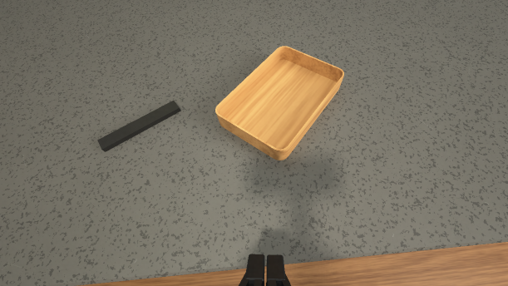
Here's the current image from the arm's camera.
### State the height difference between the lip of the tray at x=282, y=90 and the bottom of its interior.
About 16 millimetres.

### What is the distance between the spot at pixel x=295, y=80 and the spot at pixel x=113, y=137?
About 195 millimetres.

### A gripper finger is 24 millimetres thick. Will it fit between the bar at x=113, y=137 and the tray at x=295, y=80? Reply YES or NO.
YES.

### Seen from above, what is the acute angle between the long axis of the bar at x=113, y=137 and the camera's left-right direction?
About 36°.

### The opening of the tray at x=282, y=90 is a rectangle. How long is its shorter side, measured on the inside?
About 78 millimetres.

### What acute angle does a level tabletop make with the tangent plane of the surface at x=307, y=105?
About 0°.

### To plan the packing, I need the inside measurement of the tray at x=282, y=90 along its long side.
About 116 millimetres.

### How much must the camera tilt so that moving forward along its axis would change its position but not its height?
About 58°.

